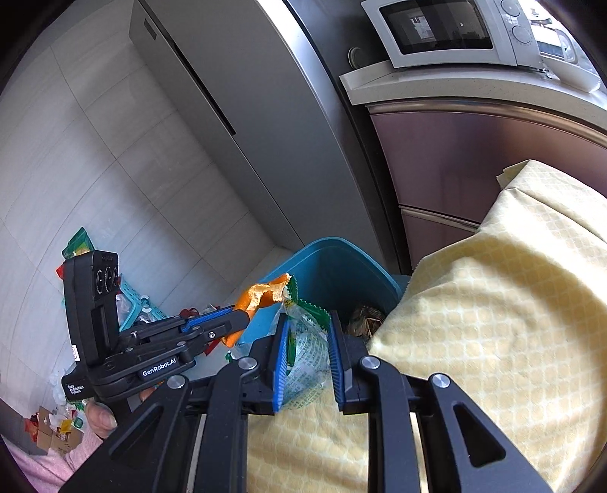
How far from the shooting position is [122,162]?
0.840 m

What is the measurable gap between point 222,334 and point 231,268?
1.314 m

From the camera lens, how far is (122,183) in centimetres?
87.9

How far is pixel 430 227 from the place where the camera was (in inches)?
24.33

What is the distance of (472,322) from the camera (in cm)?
12.3

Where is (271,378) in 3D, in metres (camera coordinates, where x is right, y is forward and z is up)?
(-0.011, 0.072, -0.040)

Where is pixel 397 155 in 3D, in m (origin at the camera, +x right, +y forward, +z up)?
(0.234, 0.517, 0.273)

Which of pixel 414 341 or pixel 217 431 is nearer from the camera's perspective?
pixel 217 431

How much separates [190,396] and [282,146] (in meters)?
0.722

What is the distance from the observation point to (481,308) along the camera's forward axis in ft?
0.410

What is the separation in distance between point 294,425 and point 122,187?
1305 millimetres

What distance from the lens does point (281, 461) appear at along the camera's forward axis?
4.60 inches

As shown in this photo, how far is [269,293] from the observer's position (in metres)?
0.208

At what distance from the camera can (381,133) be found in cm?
49.6

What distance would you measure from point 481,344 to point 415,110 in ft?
1.564

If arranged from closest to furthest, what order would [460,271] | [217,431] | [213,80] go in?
[217,431] < [460,271] < [213,80]

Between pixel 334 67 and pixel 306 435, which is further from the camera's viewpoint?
pixel 334 67

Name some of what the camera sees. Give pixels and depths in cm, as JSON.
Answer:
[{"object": "yellow cloth", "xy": [493, 303], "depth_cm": 12.1}, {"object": "small teal basket", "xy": [136, 308], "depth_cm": 91.7}]
